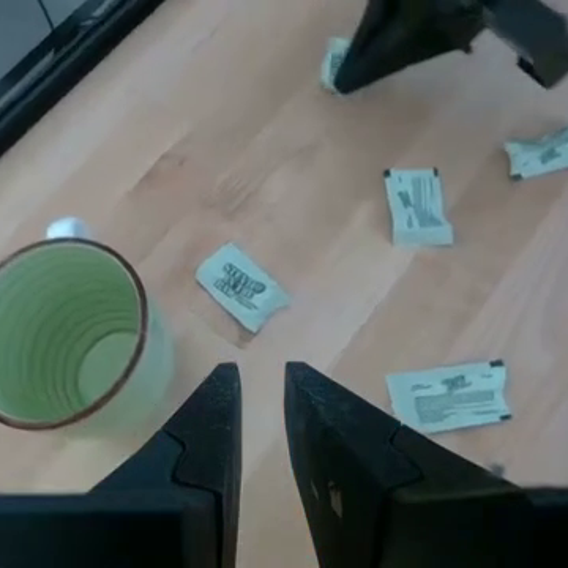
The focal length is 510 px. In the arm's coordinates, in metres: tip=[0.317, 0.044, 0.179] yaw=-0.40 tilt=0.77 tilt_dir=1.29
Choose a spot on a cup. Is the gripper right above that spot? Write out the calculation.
Cup: at (67, 341)
Spot straight below the gripper: (268, 460)
Offset right in the image ≈ -0.112 m
Offset up in the image ≈ 0.065 m
Image right, in the arm's axes = (cos(yaw), sin(yaw)) = (cos(-0.40), sin(-0.40)) = (0.921, -0.389)
Image up, in the arm's axes = (-sin(yaw), cos(yaw)) = (0.389, 0.921)
Move = offset right · image right + offset up · image up = -0.112 · (0.921, -0.389) + 0.065 · (0.389, 0.921) = (-0.078, 0.103) m
New position = tip + move = (0.317, 0.044) + (-0.078, 0.103) = (0.239, 0.147) m
Length of the move = √((-0.078)² + 0.103²) = 0.129 m
Lined up (within 0.02 m)? 0.129 ≥ 0.02, so no
